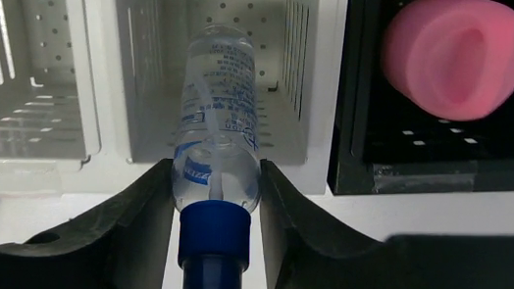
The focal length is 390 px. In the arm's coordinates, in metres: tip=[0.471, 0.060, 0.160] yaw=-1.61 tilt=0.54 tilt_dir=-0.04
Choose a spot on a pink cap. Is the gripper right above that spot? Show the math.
Pink cap: at (452, 54)
Spot straight below the gripper: (216, 167)
Offset right in the image ≈ 0.078 m
Offset up in the image ≈ 0.046 m
Image right, in the arm's axes = (cos(yaw), sin(yaw)) = (cos(-1.61), sin(-1.61)) = (-0.039, -0.999)
Image up, in the arm's axes = (-sin(yaw), cos(yaw)) = (0.999, -0.039)
Move = offset right * image right + offset up * image up = 0.078 * (-0.039, -0.999) + 0.046 * (0.999, -0.039) = (0.043, -0.080) m
Target = tip + move = (0.471, 0.060) + (0.043, -0.080) = (0.514, -0.020) m
Distance to move = sqrt(0.043^2 + (-0.080)^2) = 0.091 m
Lined up (within 0.02 m)? 0.091 >= 0.02, so no
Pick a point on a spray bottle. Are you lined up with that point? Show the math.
Spray bottle: at (217, 102)
Spot straight below the gripper: (216, 167)
Offset right in the image ≈ 0.000 m
Offset up in the image ≈ 0.023 m
Image right, in the arm's axes = (cos(yaw), sin(yaw)) = (cos(-1.61), sin(-1.61)) = (-0.039, -0.999)
Image up, in the arm's axes = (-sin(yaw), cos(yaw)) = (0.999, -0.039)
Move = offset right * image right + offset up * image up = 0.000 * (-0.039, -0.999) + 0.023 * (0.999, -0.039) = (0.023, -0.001) m
Target = tip + move = (0.471, 0.060) + (0.023, -0.001) = (0.494, 0.059) m
Distance to move = sqrt(0.023^2 + (-0.001)^2) = 0.023 m
Lined up (within 0.02 m)? 0.023 >= 0.02, so no
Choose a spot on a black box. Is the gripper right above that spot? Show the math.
Black box: at (360, 62)
Spot straight below the gripper: (216, 167)
Offset right in the image ≈ 0.055 m
Offset up in the image ≈ 0.039 m
Image right, in the arm's axes = (cos(yaw), sin(yaw)) = (cos(-1.61), sin(-1.61)) = (-0.039, -0.999)
Image up, in the arm's axes = (-sin(yaw), cos(yaw)) = (0.999, -0.039)
Move = offset right * image right + offset up * image up = 0.055 * (-0.039, -0.999) + 0.039 * (0.999, -0.039) = (0.037, -0.056) m
Target = tip + move = (0.471, 0.060) + (0.037, -0.056) = (0.508, 0.004) m
Distance to move = sqrt(0.037^2 + (-0.056)^2) = 0.067 m
Lined up (within 0.02 m)? 0.067 >= 0.02, so no
